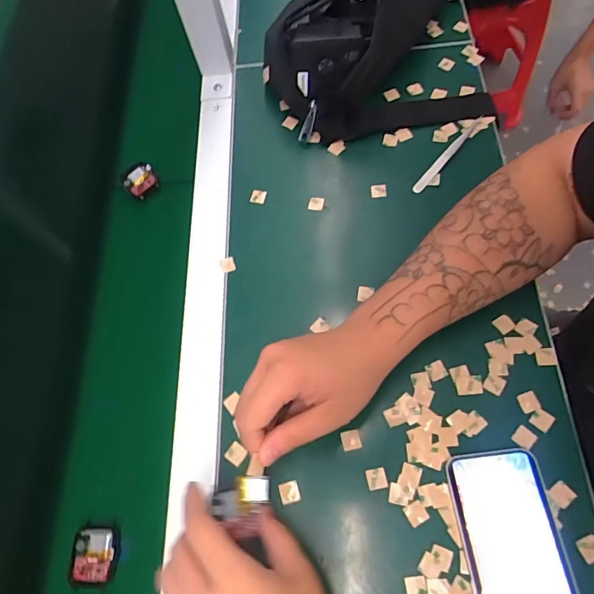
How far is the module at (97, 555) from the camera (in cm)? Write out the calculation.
Opposite edges: (94, 525), (94, 586)
True size parallel to the image plane ~ 5.0 cm
Apparent size = 586 - 525 = 61 px
Focal length ~ 450 px
Distance = focal length * true size / apparent size = 450 * 5.0 / 61 = 36.9 cm
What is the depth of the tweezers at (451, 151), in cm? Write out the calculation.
Opposite edges: (480, 118), (414, 193)
True size parallel to the image plane ~ 11.0 cm
Apparent size = sqrt((480 - 414)**2 + (193 - 118)**2) = 100 px
Distance = focal length * true size / apparent size = 450 * 11.0 / 100 = 49.5 cm
